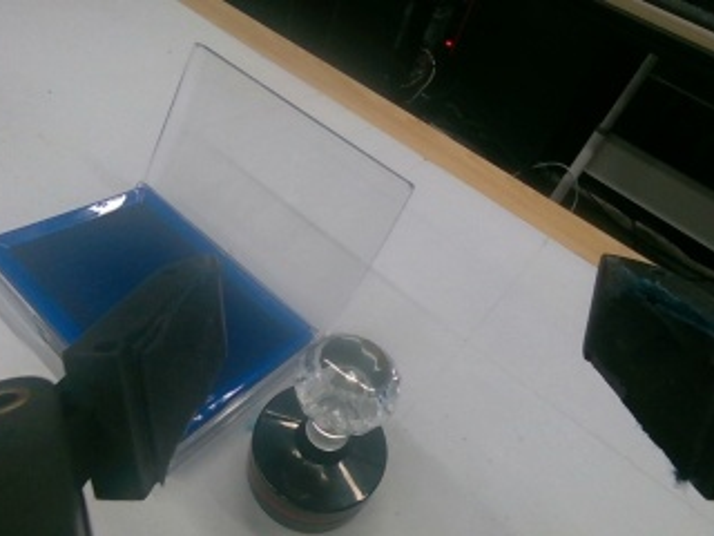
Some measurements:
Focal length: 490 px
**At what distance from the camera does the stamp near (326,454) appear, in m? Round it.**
It's roughly 0.17 m from the lens.

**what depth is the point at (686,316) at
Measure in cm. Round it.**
Close to 7 cm.

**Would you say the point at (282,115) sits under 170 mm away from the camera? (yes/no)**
No

